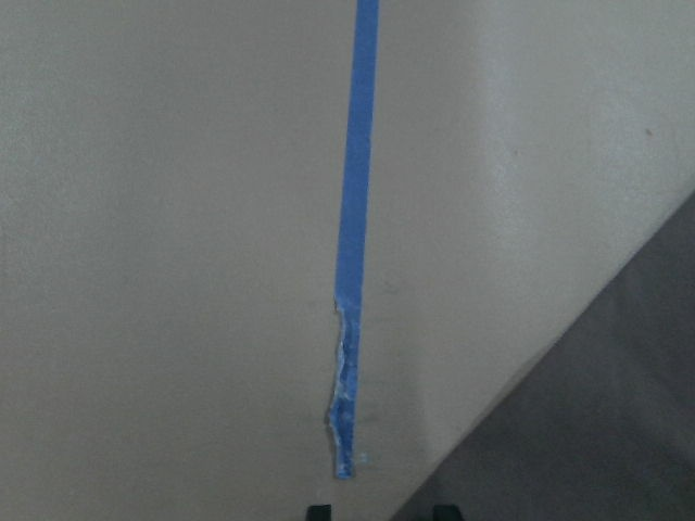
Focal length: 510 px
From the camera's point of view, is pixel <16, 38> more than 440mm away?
no
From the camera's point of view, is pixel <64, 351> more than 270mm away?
no
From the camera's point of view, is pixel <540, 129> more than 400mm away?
no
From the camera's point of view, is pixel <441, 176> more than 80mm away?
yes
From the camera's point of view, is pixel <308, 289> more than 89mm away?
yes
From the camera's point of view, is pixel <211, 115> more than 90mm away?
yes
